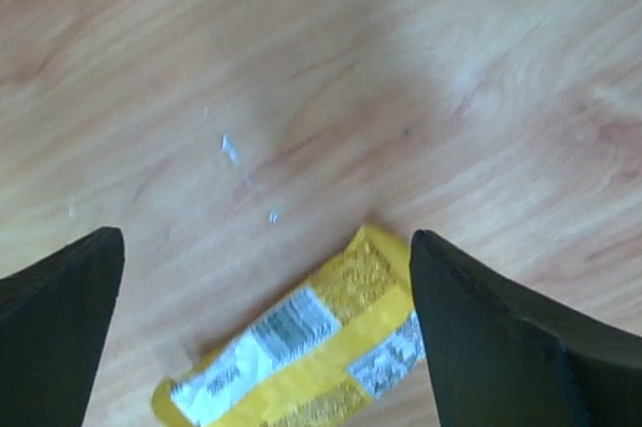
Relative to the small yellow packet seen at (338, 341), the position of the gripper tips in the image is higher.
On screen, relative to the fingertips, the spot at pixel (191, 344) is lower.
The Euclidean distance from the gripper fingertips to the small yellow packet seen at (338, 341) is 9.0 centimeters.
